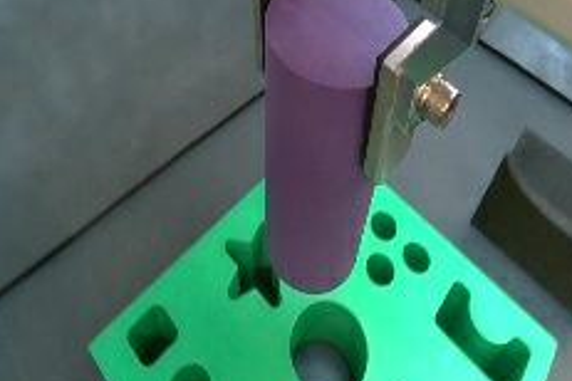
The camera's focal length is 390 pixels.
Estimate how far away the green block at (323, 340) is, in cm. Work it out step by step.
Actual span ≈ 31.9 cm
Opposite edges: (95, 340), (553, 340)
Apparent span = 553 - 95 = 458 px
Depth = focal length * actual span / apparent span = 390 * 31.9 / 458 = 27.2 cm
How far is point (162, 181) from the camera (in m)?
0.38
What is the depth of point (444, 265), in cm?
30.4
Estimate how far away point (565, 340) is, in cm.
33.7
